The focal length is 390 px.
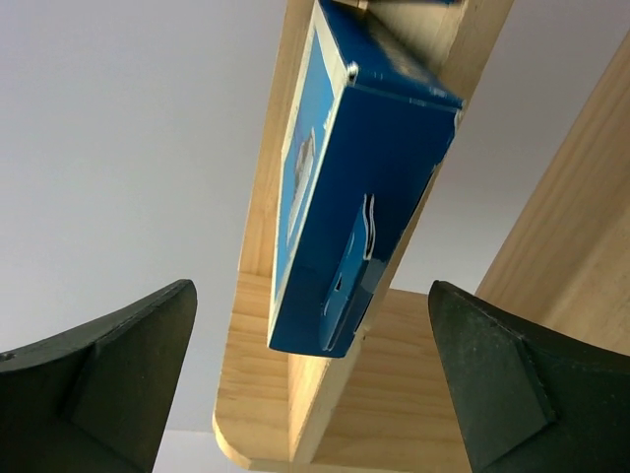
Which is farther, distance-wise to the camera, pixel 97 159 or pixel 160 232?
pixel 160 232

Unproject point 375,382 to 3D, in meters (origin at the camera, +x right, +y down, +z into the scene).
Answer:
(0.051, 0.121, 0.317)

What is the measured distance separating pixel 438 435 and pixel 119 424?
0.264 m

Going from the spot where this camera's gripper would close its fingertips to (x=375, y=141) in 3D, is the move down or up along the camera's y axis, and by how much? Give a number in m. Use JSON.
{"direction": "up", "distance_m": 0.045}

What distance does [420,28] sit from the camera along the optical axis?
147mm

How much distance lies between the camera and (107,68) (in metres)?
0.406

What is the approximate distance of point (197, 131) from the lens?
446 mm

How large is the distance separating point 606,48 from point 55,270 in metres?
0.690

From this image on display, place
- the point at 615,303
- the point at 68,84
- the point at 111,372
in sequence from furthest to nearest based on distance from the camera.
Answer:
the point at 68,84 > the point at 615,303 > the point at 111,372

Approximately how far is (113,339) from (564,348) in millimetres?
100

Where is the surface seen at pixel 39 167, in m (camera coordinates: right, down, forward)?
(-0.324, -0.081, 0.454)

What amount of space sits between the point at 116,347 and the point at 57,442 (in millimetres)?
23

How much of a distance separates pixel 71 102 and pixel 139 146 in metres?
0.080

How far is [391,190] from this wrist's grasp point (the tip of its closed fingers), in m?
0.053

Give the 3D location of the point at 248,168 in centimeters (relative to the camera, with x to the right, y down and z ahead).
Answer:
(-7.9, -8.2, 47.3)

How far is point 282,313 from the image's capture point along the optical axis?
5.82 inches

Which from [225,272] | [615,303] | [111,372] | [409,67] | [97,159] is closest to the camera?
[111,372]

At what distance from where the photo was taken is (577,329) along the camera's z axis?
0.301 meters

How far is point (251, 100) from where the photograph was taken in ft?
1.422

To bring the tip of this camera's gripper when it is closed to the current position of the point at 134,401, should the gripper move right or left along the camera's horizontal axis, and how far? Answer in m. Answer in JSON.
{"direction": "left", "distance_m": 0.044}

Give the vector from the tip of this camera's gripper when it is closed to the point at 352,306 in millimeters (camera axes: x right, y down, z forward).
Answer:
(16, 5, -24)

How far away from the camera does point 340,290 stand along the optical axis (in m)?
0.129

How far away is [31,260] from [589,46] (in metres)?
0.695

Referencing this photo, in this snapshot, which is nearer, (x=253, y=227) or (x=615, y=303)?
(x=615, y=303)

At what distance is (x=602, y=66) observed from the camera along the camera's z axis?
365 millimetres

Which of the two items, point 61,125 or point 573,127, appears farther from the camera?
point 61,125

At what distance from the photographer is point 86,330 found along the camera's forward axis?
0.310 ft
